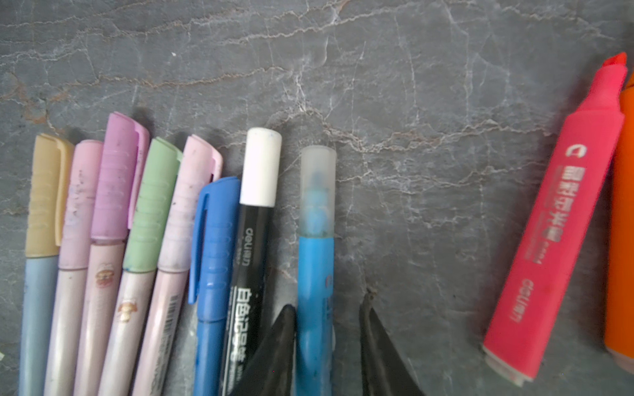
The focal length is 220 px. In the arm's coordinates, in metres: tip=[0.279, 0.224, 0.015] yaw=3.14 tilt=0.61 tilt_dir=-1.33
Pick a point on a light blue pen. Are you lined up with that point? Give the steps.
Light blue pen: at (315, 274)
Spot straight below the gripper: (322, 318)
Gap right in the picture: about -0.001 m
Gap up in the picture: about 0.019 m
Picture right, in the arm's axes = (cos(yaw), sin(yaw)) = (cos(3.14), sin(3.14)) = (-1.000, 0.002)
Picture up, in the arm's axes = (-sin(yaw), cos(yaw)) = (-0.002, -1.000)
Move = gap right * picture right + gap up * picture up = -0.001 * (-1.000, 0.002) + 0.019 * (-0.002, -1.000) = (0.001, -0.019) m
Goal = tip + move = (0.279, 0.224) + (0.001, -0.019) = (0.280, 0.205) m
Length of the move = sqrt(0.001^2 + (-0.019)^2) = 0.019 m
Lined up (within 0.02 m)? 0.019 < 0.02, so yes
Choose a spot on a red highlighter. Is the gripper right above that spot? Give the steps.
Red highlighter: at (563, 219)
Spot straight below the gripper: (322, 318)
Gap right in the picture: about 0.089 m
Gap up in the picture: about 0.038 m
Picture right, in the arm's axes = (cos(yaw), sin(yaw)) = (cos(3.14), sin(3.14)) = (-1.000, 0.002)
Picture up, in the arm's axes = (-sin(yaw), cos(yaw)) = (-0.002, -1.000)
Move = gap right * picture right + gap up * picture up = 0.089 * (-1.000, 0.002) + 0.038 * (-0.002, -1.000) = (-0.089, -0.038) m
Goal = tip + move = (0.279, 0.224) + (-0.089, -0.038) = (0.190, 0.186) m
Length of the move = sqrt((-0.089)^2 + (-0.038)^2) = 0.097 m
Lined up (within 0.02 m)? 0.097 >= 0.02, so no
